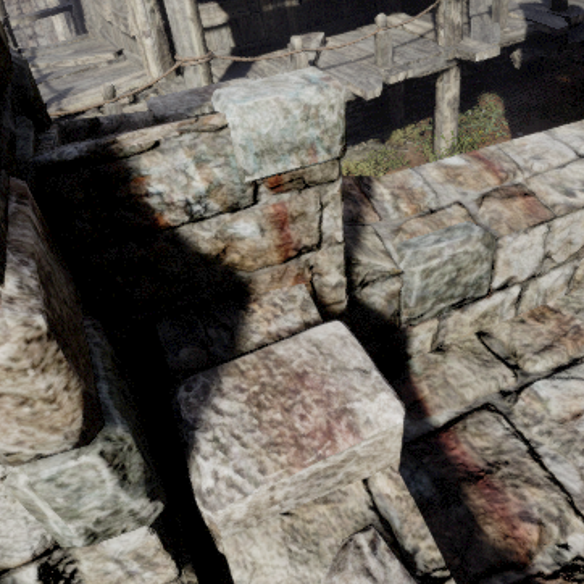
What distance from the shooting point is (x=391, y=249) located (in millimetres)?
3172

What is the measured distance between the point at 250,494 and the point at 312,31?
10026 mm

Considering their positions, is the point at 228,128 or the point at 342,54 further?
the point at 342,54

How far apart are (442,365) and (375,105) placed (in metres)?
9.15

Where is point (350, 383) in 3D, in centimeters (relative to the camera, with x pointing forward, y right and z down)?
(194, 22, 34)

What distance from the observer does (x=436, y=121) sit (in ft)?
32.2

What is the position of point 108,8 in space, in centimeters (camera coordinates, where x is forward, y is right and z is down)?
(1086, -379, -589)

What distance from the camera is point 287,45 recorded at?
31.7ft

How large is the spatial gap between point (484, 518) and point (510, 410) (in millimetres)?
754

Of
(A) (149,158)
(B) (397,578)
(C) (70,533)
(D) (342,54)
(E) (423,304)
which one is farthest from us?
(D) (342,54)

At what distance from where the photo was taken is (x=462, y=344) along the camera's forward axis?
12.1 ft

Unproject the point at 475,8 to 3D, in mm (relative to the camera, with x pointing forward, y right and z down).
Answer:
(10053, 3592, -5527)

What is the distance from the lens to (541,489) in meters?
2.80

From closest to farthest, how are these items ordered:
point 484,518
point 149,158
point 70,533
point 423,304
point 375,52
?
1. point 70,533
2. point 149,158
3. point 484,518
4. point 423,304
5. point 375,52

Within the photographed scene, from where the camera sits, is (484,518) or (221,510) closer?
(221,510)

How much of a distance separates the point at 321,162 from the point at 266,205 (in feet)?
0.94

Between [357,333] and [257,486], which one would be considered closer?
[257,486]

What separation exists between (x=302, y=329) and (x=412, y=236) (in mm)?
1299

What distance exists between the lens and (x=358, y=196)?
3.37 meters

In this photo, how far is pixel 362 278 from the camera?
2989mm

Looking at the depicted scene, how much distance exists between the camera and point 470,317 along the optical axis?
142 inches

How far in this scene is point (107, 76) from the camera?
32.1 feet

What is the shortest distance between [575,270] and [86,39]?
12.5 metres
